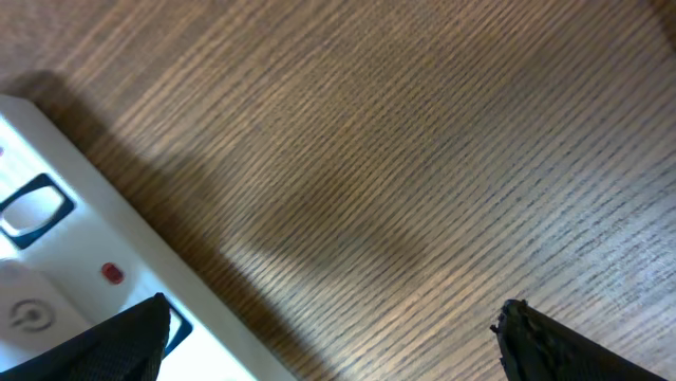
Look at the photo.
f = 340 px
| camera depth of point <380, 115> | 11.7 cm |
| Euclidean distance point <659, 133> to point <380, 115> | 9.1 cm |
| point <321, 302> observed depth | 12.6 cm |
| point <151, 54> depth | 11.9 cm |
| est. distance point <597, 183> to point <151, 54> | 16.0 cm |
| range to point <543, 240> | 11.8 cm |
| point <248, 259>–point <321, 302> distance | 3.1 cm |
